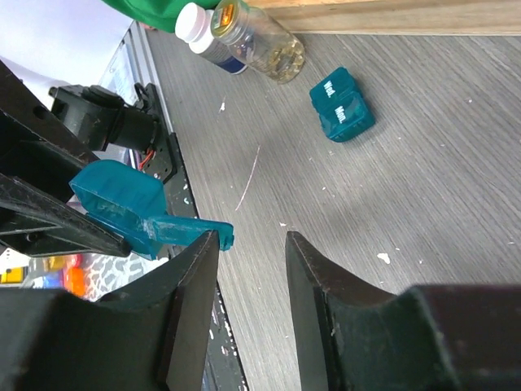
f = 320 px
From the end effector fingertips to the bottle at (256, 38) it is 22.4 cm.
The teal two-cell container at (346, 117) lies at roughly 26.9 cm from the camera.
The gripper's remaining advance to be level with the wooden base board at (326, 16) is 23.0 cm.
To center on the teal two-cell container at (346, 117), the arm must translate right.
